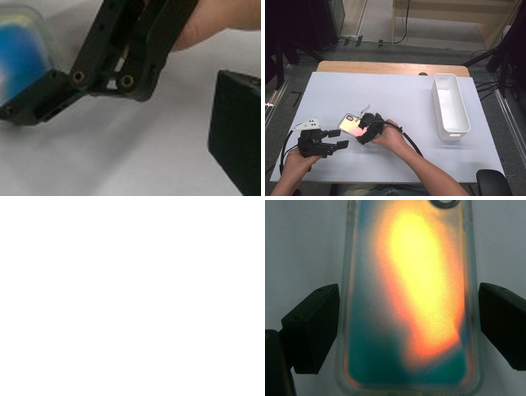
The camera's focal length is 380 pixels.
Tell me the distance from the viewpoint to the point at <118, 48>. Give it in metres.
About 0.168 meters.
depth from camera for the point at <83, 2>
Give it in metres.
About 0.279 meters.
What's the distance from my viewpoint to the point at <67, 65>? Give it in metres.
About 0.237 meters.
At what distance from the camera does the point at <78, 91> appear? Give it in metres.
About 0.170 meters.
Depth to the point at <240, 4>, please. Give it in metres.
About 0.202 meters.
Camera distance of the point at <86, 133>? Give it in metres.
About 0.215 meters.
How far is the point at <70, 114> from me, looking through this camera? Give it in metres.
About 0.217 meters.
